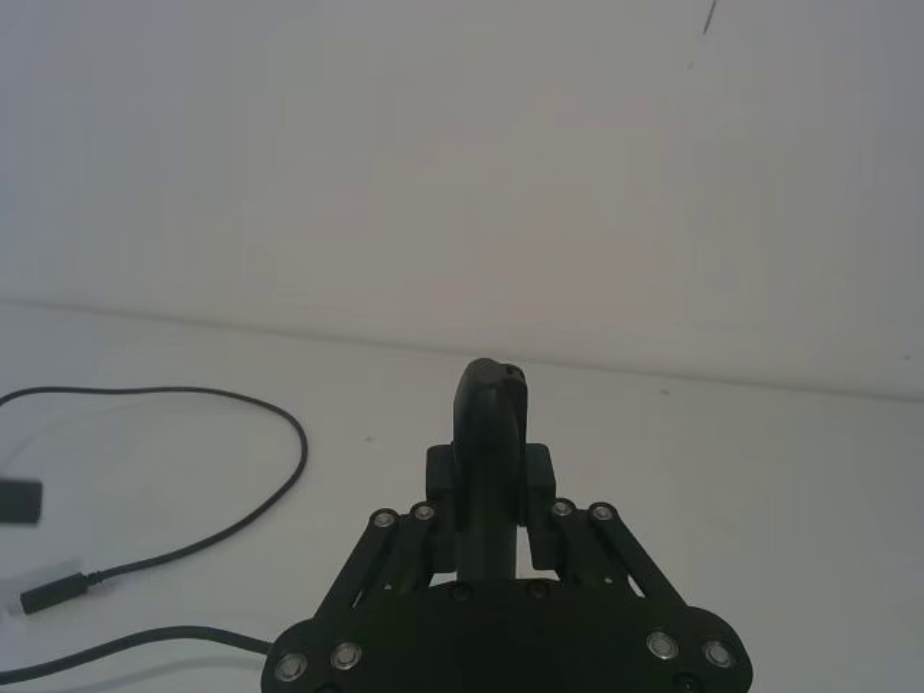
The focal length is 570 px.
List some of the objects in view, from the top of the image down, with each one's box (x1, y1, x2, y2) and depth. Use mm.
black USB cable: [0, 385, 309, 686], 300 mm
black plastic part: [0, 479, 43, 526], 377 mm
black plastic part: [20, 573, 90, 614], 298 mm

